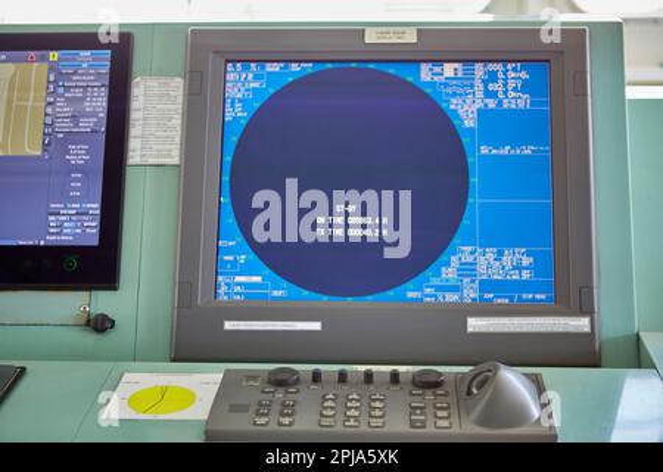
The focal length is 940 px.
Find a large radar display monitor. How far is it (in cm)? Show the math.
Position in the image: (386, 198)
Endpoints: (183, 198), (590, 198)
Size in the image = 590 - 183 = 407 px
True size ~ 52.0 cm
Distance = focal length * true size / size in the image = 940 * 52.0 / 407 = 120.1 cm
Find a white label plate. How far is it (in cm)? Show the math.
Position in the image: (529, 325)
Endpoints: (467, 325), (591, 325)
Size in the image = 591 - 467 = 124 px
True size ~ 15.3 cm
Distance = focal length * true size / size in the image = 940 * 15.3 / 124 = 116.0 cm
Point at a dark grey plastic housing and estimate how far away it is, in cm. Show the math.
Position in the image: (386, 319)
Endpoints: (180, 221), (593, 213)
Size in the image = sqrt((593 - 180)**2 + (221 - 213)**2) = 413 px
True size ~ 52.1 cm
Distance = focal length * true size / size in the image = 940 * 52.1 / 413 = 118.6 cm
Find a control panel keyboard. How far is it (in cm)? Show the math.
Position in the image: (361, 406)
Endpoints: (214, 403), (544, 409)
Size in the image = sqrt((544 - 214)**2 + (409 - 403)**2) = 330 px
True size ~ 35.9 cm
Distance = focal length * true size / size in the image = 940 * 35.9 / 330 = 102.3 cm
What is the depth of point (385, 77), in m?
1.239
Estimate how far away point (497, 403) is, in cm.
99.9
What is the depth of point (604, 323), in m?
1.182
